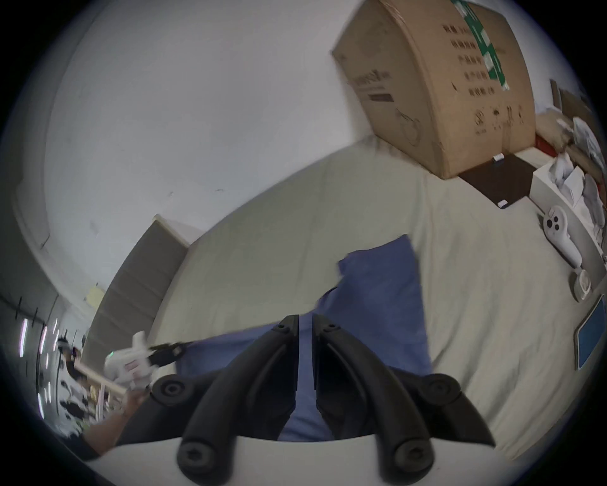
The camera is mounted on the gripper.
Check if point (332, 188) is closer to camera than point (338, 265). No
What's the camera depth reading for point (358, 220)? About 42.6 centimeters
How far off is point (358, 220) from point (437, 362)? About 34.4 centimeters
